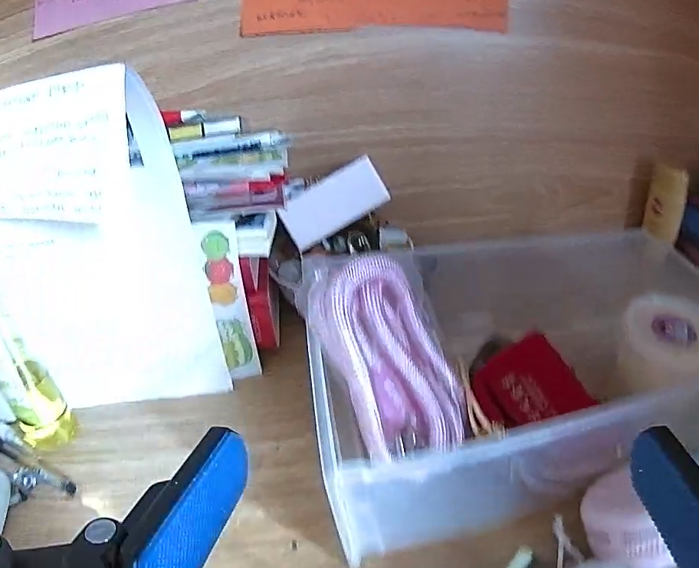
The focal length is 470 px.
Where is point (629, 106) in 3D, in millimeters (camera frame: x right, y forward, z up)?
(260, 372, 176)

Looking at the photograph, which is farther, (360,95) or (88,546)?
(360,95)

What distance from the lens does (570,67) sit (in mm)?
351

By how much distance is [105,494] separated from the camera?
23.7cm

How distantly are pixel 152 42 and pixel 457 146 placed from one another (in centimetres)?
26.7

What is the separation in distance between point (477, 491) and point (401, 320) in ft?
0.34

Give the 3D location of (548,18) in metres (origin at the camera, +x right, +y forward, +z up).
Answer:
(0.156, 0.327, 0.228)

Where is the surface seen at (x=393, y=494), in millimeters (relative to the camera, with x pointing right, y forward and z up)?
(15, 168, -81)

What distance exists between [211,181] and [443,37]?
0.22 m

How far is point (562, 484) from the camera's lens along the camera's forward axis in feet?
0.64

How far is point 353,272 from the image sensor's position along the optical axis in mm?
233

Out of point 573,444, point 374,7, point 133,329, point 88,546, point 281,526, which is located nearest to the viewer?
point 88,546

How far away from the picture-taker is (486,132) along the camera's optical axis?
377mm

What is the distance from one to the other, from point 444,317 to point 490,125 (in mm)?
176

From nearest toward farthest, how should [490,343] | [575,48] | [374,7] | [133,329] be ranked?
[490,343] → [133,329] → [374,7] → [575,48]

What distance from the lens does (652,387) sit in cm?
20.7

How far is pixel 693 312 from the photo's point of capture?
228 millimetres

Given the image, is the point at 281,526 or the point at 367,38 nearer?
the point at 281,526

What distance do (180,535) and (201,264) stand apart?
205 millimetres

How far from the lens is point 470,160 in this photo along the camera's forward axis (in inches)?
15.29

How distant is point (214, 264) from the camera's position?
285mm

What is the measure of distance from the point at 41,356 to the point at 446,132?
357 millimetres

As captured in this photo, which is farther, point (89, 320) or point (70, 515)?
point (89, 320)
